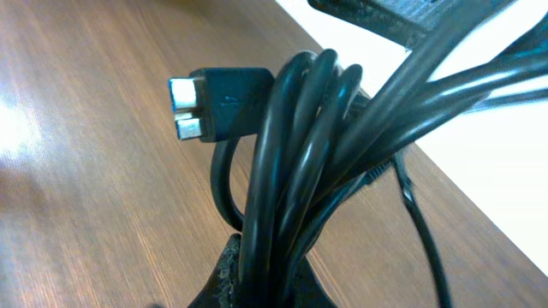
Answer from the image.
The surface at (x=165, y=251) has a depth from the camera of 35.6 cm.
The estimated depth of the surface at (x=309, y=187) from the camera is 7.2 cm.
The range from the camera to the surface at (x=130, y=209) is 37.3 cm.
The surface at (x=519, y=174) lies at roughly 50.7 cm from the camera.
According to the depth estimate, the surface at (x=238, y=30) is 69.1 cm from the camera.
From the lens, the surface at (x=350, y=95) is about 7.6 cm away.
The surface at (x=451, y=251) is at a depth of 49.5 cm.
